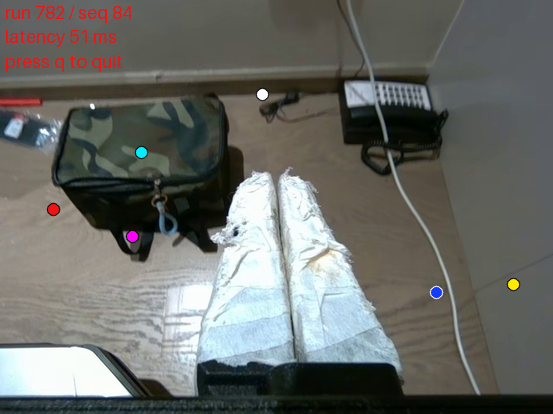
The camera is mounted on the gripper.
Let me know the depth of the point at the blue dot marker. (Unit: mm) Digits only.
747
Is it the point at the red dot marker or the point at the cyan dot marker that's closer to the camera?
point at the cyan dot marker
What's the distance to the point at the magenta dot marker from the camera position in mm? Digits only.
776
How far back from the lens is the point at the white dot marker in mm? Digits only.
951
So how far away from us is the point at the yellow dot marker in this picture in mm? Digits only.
639
